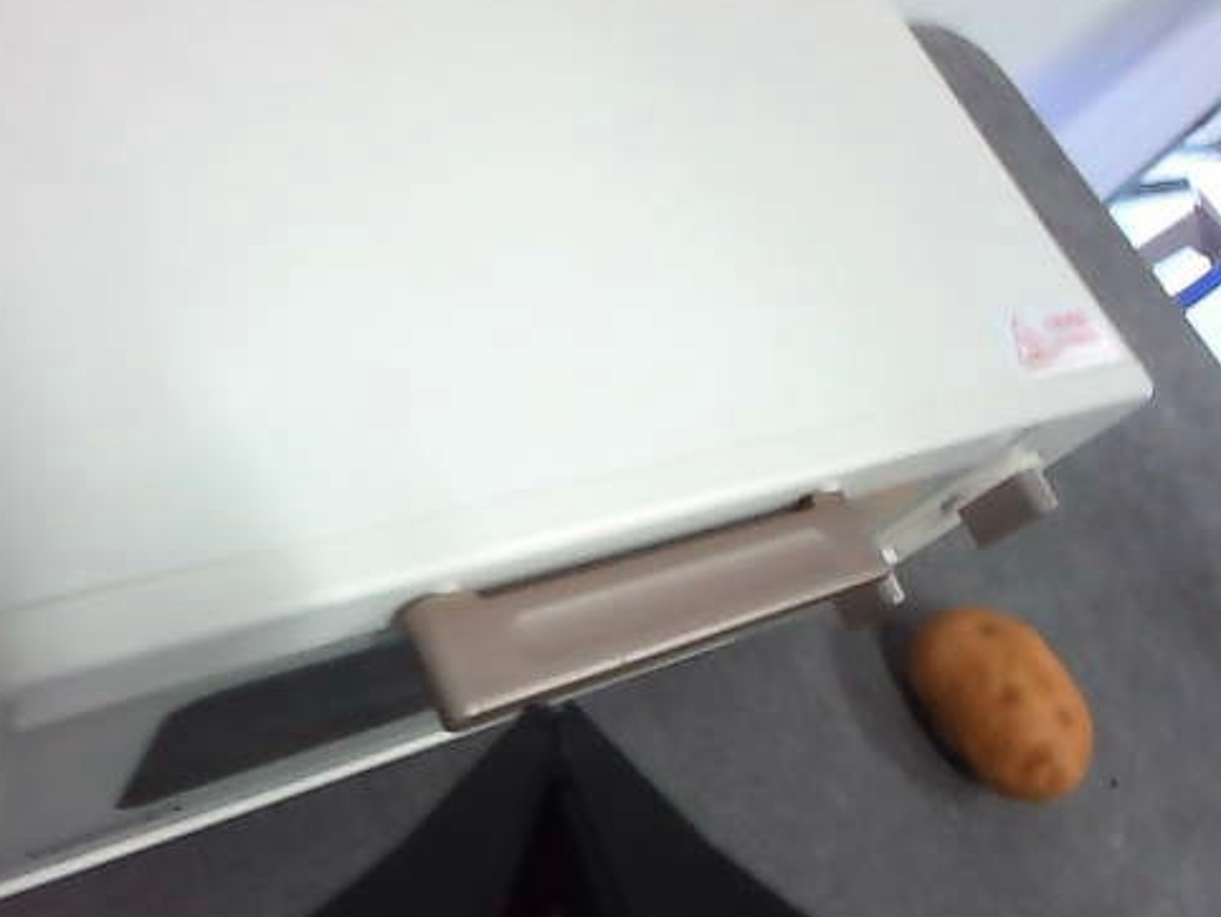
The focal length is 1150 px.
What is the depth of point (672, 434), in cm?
26.9
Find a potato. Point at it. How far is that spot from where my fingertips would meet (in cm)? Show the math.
Where the fingertips would meet: at (560, 787), depth ~ 12.3 cm
Potato: at (1001, 700), depth ~ 50.0 cm
Forward = object depth - fingertip depth = 50.0 - 12.3 = 37.7 cm
Right of the fingertips ~ 19.4 cm
Down from the fingertips ~ 5.2 cm
Distance = sqrt(forward**2 + right**2 + down**2) = sqrt(37.7**2 + 19.4**2 + 5.2**2) = 42.7 cm
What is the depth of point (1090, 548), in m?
0.663
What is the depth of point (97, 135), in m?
0.239
